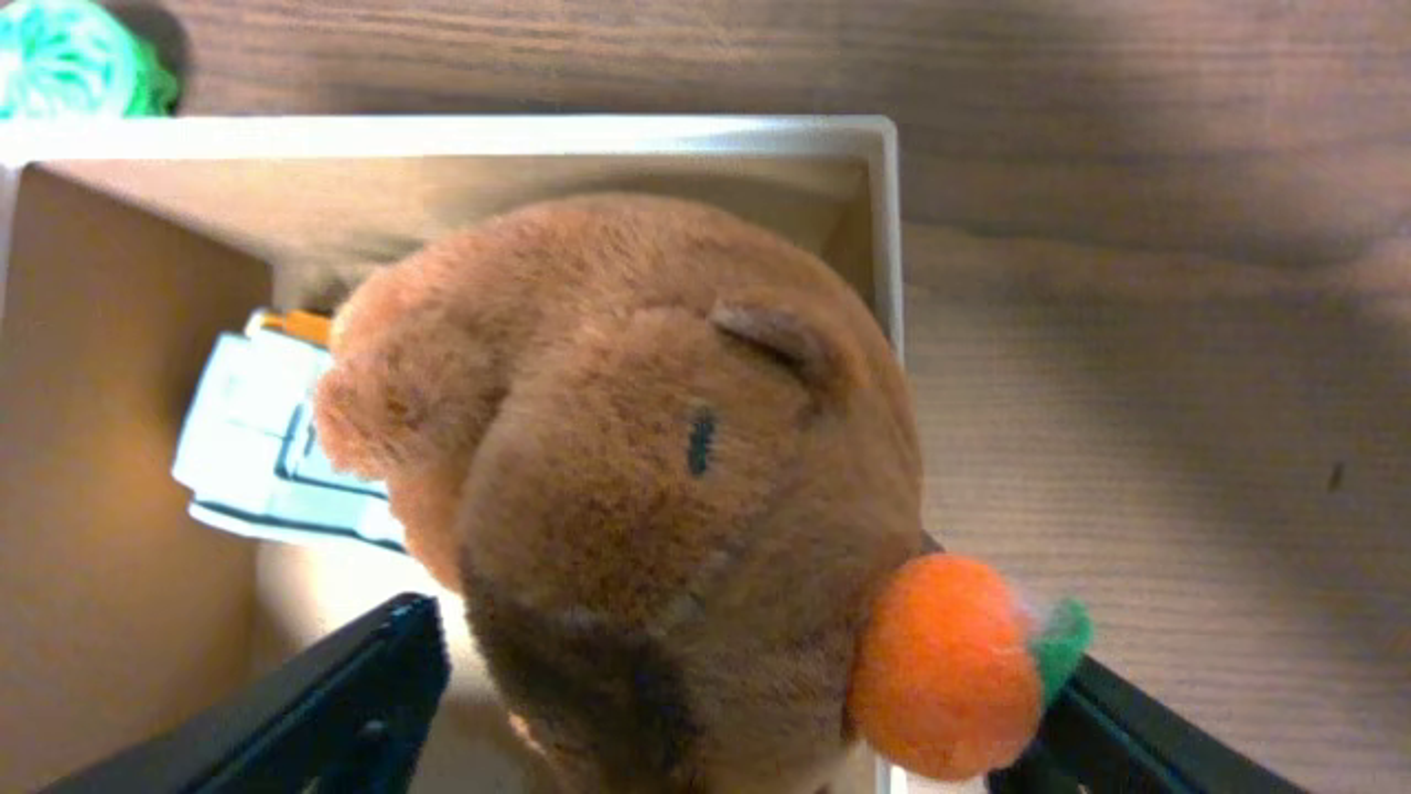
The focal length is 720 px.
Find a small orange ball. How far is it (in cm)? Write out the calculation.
Position in the image: (949, 691)
Opposite edges: (861, 648), (1039, 688)
Apparent span = √((1039 − 861)² + (688 − 648)²) = 182 px
Physical span ≈ 1.8 cm
Depth = focal length × physical span / apparent span = 720 × 1.8 / 182 = 7.1 cm
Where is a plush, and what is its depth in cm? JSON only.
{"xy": [614, 398], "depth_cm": 9.0}
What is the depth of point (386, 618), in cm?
8.1
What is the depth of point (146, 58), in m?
0.227
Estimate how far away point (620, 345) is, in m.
0.094
